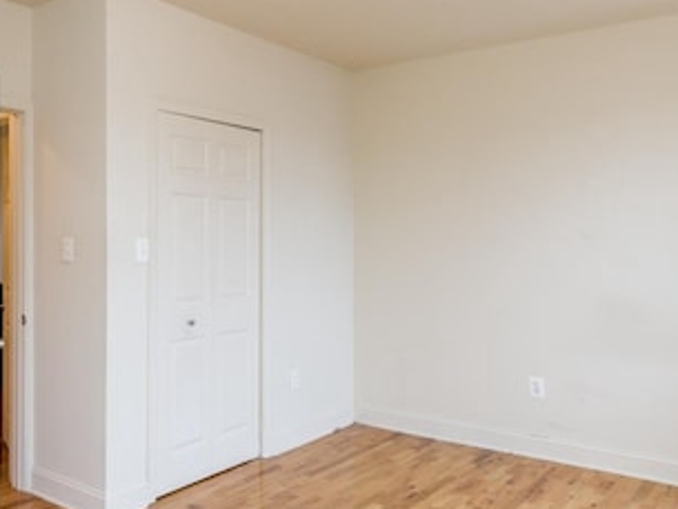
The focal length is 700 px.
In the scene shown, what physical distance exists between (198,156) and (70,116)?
30.1 inches

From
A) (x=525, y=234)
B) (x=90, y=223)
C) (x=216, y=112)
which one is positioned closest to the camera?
(x=90, y=223)

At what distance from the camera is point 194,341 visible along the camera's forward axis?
3889mm

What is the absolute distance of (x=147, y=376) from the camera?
3.56 meters

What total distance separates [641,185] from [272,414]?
255 cm

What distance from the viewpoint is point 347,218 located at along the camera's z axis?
5.30 m

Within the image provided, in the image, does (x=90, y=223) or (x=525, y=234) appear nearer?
(x=90, y=223)

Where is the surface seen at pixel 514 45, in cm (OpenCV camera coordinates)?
(108, -133, 474)

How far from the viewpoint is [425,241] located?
16.7ft

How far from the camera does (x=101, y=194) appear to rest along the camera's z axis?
3322 millimetres

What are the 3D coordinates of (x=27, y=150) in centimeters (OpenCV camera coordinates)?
(-168, -57, 357)

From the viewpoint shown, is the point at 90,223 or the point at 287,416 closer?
the point at 90,223

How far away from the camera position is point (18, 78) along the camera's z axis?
139 inches

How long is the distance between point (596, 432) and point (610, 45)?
2287mm

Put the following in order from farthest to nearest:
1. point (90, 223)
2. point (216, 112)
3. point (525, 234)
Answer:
1. point (525, 234)
2. point (216, 112)
3. point (90, 223)

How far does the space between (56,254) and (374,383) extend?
8.72 feet

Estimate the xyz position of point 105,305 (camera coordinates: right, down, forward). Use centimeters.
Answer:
(-114, 25, 331)

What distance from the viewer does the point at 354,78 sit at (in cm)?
531

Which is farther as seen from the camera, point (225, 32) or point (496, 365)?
point (496, 365)

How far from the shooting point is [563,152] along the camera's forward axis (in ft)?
15.2

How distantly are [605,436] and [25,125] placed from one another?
381 centimetres

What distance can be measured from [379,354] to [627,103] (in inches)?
89.4

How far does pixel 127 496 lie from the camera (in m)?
3.39
